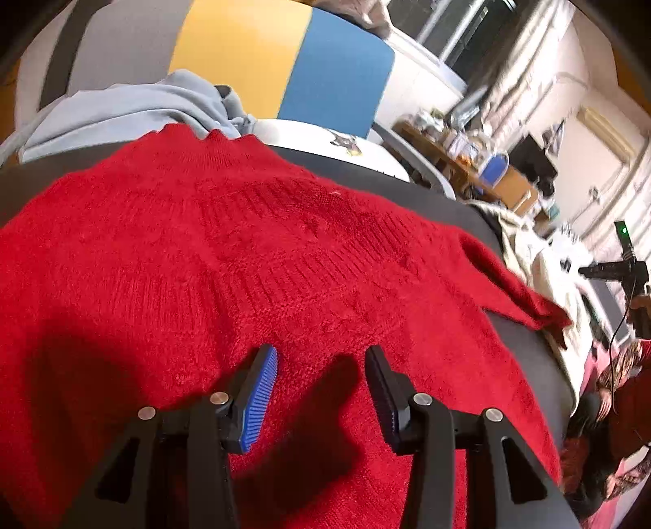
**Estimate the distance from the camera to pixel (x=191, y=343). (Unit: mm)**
106 mm

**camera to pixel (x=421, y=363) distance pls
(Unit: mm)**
139 mm

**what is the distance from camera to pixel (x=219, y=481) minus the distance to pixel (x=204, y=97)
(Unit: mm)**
-427 mm

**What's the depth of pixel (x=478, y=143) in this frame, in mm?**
1035 mm

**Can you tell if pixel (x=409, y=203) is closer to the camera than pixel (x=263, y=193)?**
no

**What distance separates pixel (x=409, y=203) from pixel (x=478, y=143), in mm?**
1179 mm

